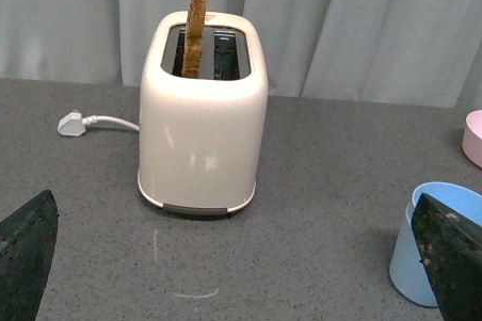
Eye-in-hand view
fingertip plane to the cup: 0.197m
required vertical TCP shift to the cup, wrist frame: Down: 0.243m
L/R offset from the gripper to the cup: Right: 0.192m
